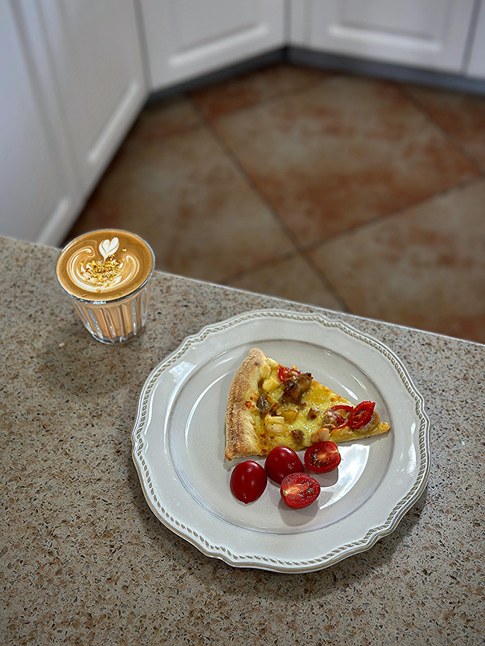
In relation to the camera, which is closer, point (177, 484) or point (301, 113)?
point (177, 484)

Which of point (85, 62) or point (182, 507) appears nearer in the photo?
point (182, 507)

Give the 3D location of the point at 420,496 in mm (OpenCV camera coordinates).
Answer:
(226, 220, 794)

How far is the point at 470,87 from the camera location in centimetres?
271

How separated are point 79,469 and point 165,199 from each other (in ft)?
5.61

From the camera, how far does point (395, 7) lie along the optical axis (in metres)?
2.43

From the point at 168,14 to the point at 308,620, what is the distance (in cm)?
225

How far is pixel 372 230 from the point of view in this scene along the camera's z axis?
2.28 m

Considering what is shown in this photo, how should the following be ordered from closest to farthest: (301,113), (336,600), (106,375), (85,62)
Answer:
1. (336,600)
2. (106,375)
3. (85,62)
4. (301,113)

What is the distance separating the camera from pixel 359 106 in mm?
2688

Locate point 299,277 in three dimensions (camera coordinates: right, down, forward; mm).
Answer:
(198, -157, 2182)

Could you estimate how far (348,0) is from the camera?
97.6 inches

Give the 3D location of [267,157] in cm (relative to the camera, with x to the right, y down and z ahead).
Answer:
(10, -67, 252)

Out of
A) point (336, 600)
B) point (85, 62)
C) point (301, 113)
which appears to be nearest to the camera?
point (336, 600)

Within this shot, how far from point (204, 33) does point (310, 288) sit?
3.83 ft

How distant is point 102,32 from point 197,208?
2.22 feet

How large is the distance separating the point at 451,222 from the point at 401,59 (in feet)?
2.65

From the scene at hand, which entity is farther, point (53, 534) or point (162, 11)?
point (162, 11)

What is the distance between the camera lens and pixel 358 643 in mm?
705

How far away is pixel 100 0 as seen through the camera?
2.02m

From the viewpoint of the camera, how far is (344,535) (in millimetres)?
738

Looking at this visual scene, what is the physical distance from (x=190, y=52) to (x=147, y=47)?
0.70ft

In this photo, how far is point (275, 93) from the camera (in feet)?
9.11
